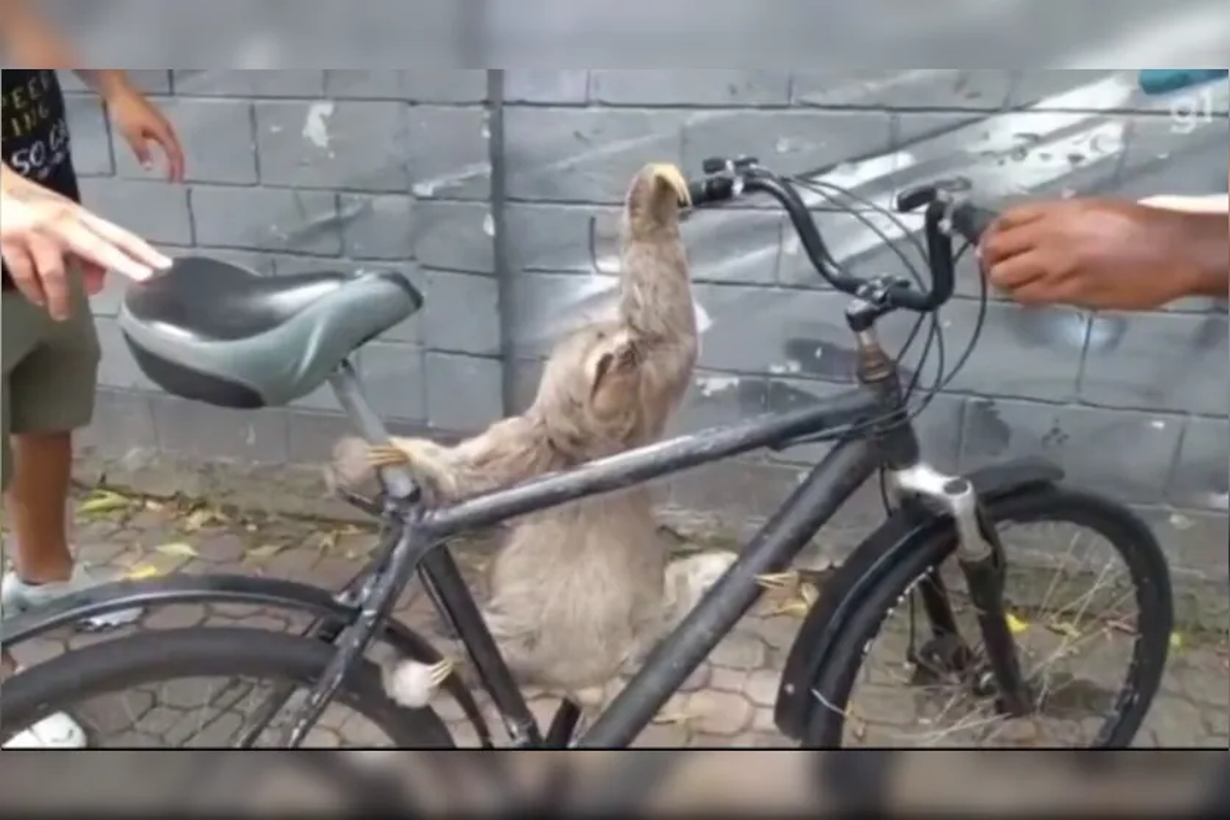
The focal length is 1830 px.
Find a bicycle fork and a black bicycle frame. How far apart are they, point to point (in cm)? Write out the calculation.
Bicycle fork: pixel (975, 576), depth: about 244.0 cm
Black bicycle frame: pixel (604, 479), depth: about 224.3 cm
Offset in the image plane: about 51.3 cm
Depth offset = 244.0 - 224.3 = 19.7 cm
Total distance = sqrt(offset in the image plane^2 + depth offset^2) = sqrt(51.3^2 + 19.7^2) = 55.0 cm
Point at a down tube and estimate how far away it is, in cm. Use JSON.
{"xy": [734, 592], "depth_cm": 235.0}
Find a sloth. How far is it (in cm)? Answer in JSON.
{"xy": [576, 420], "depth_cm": 223.2}
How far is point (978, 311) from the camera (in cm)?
228.4
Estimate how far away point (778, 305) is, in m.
2.331
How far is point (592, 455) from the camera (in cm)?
225.3
